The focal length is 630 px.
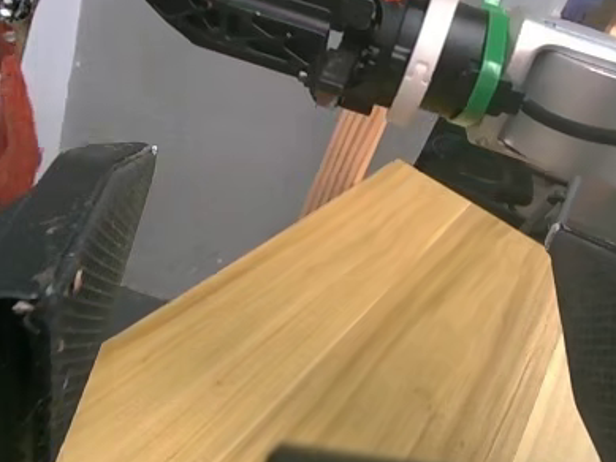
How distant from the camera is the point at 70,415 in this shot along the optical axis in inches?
3.04

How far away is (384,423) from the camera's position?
15.87 inches

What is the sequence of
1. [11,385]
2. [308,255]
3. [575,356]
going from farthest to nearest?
[308,255], [575,356], [11,385]

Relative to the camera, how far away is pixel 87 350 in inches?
3.05

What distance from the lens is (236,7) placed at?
22.9 cm

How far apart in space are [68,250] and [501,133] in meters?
0.225

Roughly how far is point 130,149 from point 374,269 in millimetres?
453

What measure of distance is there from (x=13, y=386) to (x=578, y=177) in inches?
9.52

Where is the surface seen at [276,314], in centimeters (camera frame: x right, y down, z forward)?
(-2.3, 6.1, 47.1)

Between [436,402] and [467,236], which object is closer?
[436,402]

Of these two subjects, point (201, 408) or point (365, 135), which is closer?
point (201, 408)

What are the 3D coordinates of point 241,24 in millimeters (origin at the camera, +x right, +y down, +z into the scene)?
(-26, -79, 234)

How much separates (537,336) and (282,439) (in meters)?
0.223

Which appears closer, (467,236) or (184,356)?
(184,356)

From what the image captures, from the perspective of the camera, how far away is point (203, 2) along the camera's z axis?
9.04 inches

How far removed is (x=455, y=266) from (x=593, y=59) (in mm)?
332

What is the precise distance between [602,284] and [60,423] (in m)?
0.075

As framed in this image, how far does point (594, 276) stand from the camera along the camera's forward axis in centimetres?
9.4

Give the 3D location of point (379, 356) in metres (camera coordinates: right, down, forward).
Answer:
(0.050, 0.088, 0.448)

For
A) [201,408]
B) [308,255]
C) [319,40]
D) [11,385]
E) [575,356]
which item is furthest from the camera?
[308,255]

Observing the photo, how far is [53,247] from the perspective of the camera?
2.65 inches

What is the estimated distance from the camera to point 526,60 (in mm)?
242

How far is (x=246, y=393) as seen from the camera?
406 mm
